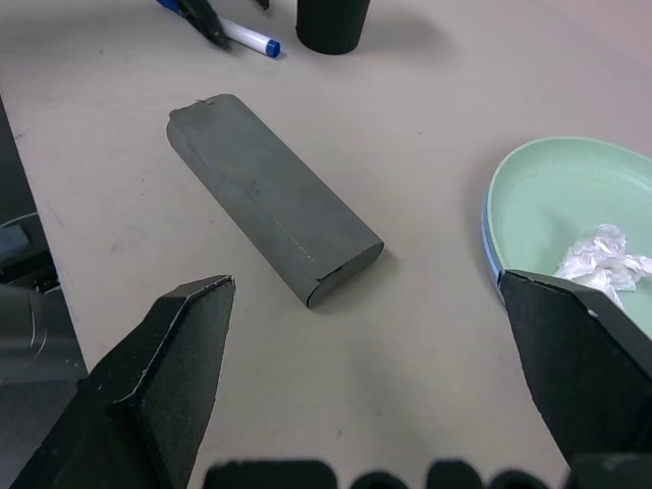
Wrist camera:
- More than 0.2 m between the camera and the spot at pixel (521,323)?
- no
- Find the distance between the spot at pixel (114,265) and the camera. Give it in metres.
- 0.214 m
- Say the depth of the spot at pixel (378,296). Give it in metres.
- 0.225 m
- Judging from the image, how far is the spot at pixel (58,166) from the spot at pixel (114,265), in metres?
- 0.082 m
